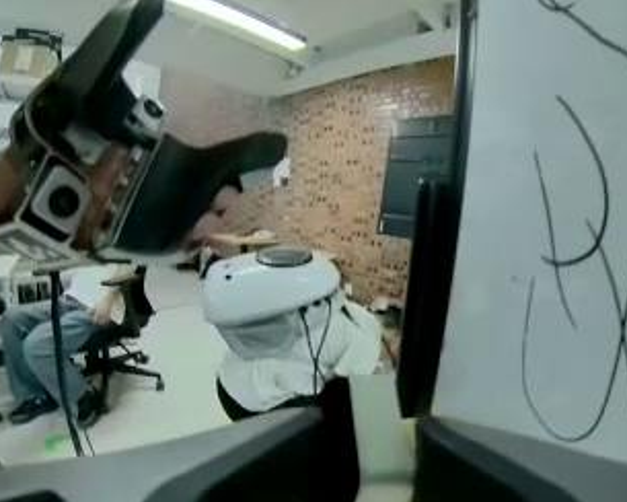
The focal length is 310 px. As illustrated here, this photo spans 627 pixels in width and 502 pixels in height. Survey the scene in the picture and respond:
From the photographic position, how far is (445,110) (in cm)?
222.1

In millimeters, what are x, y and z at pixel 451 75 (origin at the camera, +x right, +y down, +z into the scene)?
(1074, -1452, 2159)

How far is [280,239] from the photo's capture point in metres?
3.814

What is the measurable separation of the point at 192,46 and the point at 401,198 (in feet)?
9.197

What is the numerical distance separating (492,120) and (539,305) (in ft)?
0.333

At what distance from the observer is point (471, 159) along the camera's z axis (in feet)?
0.530

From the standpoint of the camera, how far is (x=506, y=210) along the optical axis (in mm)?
131

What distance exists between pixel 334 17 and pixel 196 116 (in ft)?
12.353

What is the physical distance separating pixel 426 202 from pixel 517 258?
85 mm

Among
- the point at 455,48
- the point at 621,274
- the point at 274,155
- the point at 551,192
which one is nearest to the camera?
the point at 621,274

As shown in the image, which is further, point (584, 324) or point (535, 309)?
point (535, 309)

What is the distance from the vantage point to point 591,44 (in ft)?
0.252

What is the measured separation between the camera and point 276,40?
2346mm

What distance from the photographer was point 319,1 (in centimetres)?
233.5

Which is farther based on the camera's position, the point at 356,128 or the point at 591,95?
the point at 356,128

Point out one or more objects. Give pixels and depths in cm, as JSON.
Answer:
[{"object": "eraser", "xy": [371, 482], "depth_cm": 8.5}]

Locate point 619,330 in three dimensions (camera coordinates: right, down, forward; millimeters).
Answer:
(98, 26, 69)

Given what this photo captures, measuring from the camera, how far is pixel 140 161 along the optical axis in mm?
213
